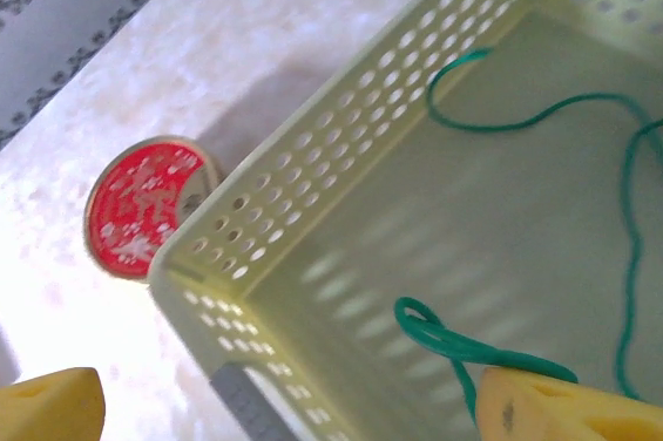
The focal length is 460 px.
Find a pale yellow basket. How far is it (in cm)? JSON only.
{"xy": [366, 205], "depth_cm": 28.1}
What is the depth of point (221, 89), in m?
0.357
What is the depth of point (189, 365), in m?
0.283
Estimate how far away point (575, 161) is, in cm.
25.2
